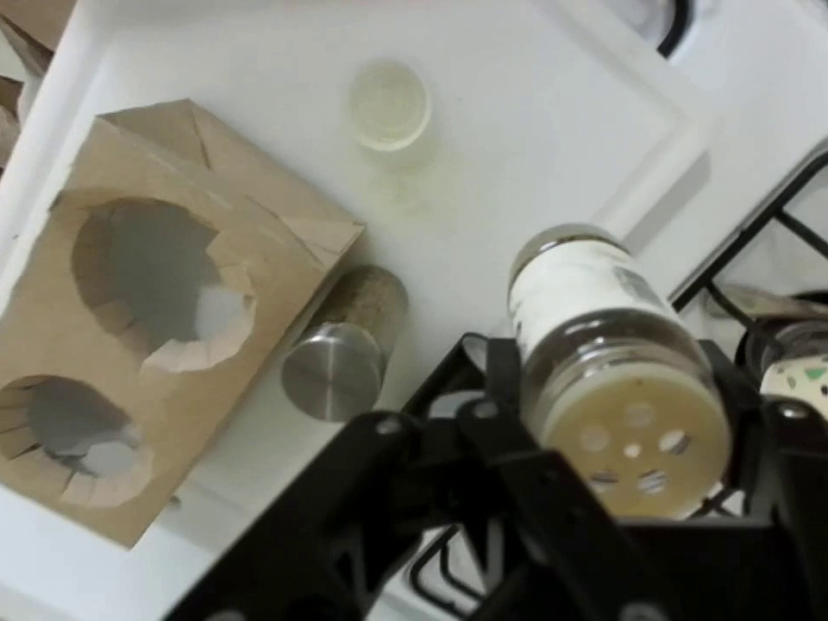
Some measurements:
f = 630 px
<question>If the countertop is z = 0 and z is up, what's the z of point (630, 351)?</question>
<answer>8in</answer>
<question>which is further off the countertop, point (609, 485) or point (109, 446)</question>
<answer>Point (609, 485)</answer>
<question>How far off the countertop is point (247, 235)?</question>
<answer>3in</answer>
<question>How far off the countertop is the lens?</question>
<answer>13in</answer>
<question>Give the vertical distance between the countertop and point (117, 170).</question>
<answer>3in</answer>
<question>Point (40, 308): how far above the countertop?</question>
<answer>3in</answer>
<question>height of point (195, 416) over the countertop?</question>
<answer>3in</answer>
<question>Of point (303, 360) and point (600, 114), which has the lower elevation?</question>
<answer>Point (600, 114)</answer>
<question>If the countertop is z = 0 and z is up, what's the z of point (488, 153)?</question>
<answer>0in</answer>
